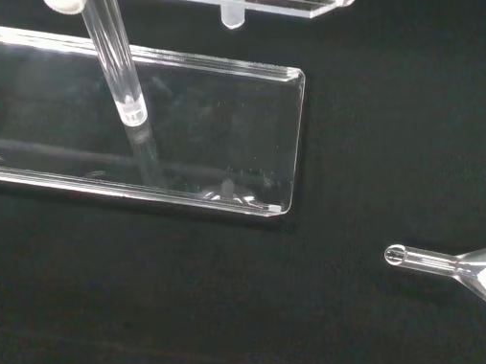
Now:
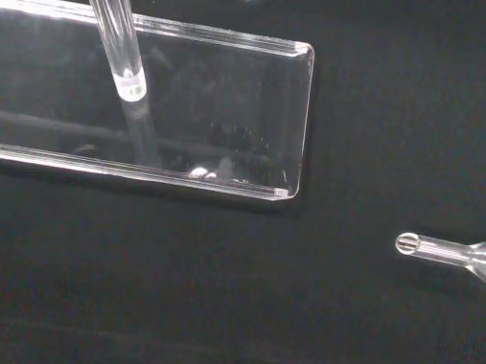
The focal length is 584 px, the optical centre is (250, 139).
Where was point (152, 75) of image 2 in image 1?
[153, 101]
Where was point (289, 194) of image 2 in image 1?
[282, 210]
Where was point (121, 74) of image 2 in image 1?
[122, 101]
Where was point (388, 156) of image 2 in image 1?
[377, 172]
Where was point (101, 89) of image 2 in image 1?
[105, 116]
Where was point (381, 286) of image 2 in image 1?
[372, 296]
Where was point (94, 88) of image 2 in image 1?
[99, 115]
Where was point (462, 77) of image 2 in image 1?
[447, 95]
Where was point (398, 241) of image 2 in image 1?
[386, 253]
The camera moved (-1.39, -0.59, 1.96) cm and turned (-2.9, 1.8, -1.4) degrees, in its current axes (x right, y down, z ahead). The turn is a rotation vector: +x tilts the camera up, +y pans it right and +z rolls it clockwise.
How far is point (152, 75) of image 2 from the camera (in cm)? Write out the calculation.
In image 1: (153, 101)
Lens distortion: small
With the camera's turn undone = (153, 101) rotated by (2.9, -1.8, 1.4) degrees = (135, 68)
Parallax in x = 135 - 152 = -17 px
Pixels from centre = 135 - 250 = -115 px
Depth = (focal length · move right - pixels from centre · move ahead) / parallax = (584 · (-1.39) - (-115) · 1.96) / (-17) = (-811.76 - (-225.4)) / (-17) = -586.36 / (-17) = 34.5 cm
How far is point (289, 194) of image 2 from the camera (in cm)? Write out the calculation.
In image 1: (282, 210)
Lens distortion: small
With the camera's turn undone = (282, 210) rotated by (2.9, -1.8, 1.4) degrees = (262, 181)
Parallax in x = 262 - 289 = -27 px
Pixels from centre = 262 - 250 = 12 px
Depth = (focal length · move right - pixels from centre · move ahead) / parallax = (584 · (-1.39) - 12 · 1.96) / (-27) = (-811.76 - 23.52) / (-27) = -835.28 / (-27) = 30.9 cm
